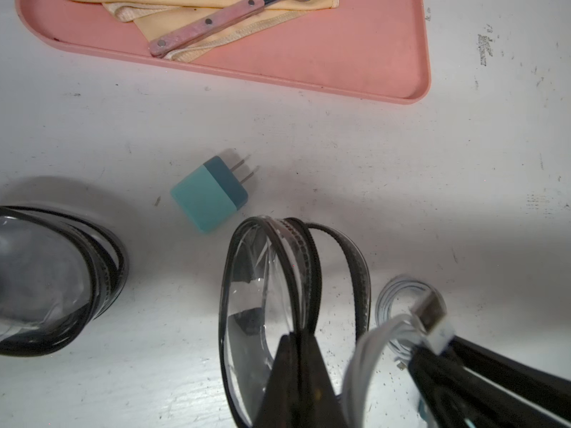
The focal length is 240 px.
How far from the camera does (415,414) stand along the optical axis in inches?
8.61

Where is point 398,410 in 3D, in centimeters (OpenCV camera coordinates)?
(10.2, 16.6, 21.6)

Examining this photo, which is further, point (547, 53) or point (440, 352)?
point (547, 53)

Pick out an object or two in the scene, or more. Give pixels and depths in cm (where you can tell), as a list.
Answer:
- table (473, 185): 27.0 cm
- pink tray (380, 56): 26.6 cm
- loose teal adapter (208, 194): 18.5 cm
- open case (269, 296)

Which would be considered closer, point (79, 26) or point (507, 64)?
point (79, 26)

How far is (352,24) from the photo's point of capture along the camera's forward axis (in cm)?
26.4

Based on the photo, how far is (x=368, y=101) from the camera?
25.8 cm

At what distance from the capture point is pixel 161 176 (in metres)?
0.21

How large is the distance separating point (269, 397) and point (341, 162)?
8.21 inches

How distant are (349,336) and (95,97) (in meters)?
0.29

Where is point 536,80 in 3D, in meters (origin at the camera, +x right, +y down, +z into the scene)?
(0.353, -0.176, 0.319)

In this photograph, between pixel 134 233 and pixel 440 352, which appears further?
pixel 134 233

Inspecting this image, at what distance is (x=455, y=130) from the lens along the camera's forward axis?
0.28 metres

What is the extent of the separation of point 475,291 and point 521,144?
0.20 metres

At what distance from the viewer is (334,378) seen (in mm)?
210

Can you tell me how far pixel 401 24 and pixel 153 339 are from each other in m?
0.40

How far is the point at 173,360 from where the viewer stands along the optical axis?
18.9cm

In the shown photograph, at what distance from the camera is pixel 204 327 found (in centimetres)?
19.6
